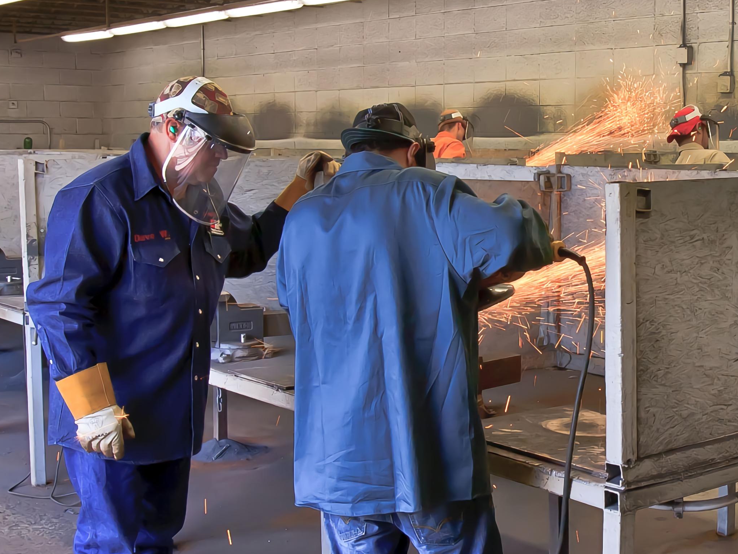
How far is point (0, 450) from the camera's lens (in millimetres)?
3930

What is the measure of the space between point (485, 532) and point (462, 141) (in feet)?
14.7

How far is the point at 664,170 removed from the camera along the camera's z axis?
2976mm

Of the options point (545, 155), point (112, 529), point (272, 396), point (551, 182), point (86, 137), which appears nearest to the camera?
point (112, 529)

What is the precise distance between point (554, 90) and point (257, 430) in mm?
4483

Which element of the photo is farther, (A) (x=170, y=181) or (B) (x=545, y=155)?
(B) (x=545, y=155)

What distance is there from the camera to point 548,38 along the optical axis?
7232mm

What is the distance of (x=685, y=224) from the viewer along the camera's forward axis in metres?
1.53

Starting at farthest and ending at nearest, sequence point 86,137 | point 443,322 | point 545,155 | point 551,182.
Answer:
1. point 86,137
2. point 545,155
3. point 551,182
4. point 443,322

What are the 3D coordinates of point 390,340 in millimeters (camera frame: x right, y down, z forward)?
(41, 119, 1537)

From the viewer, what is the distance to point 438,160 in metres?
3.50

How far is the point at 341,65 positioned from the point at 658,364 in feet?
25.8

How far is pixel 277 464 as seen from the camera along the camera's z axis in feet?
12.2

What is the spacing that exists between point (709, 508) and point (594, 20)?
5980 mm

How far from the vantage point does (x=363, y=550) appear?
1660 mm

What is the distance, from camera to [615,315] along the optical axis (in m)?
1.47

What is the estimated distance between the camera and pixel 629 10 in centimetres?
664

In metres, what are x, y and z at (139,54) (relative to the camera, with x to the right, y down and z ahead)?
(-3.26, -3.16, 11.62)

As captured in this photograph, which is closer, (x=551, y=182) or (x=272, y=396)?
(x=272, y=396)

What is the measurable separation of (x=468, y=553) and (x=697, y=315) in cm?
64

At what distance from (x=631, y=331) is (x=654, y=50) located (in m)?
5.74

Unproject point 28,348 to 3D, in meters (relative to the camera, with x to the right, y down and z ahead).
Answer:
(-1.38, 0.29, 3.30)

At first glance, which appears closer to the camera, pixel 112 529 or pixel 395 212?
pixel 395 212
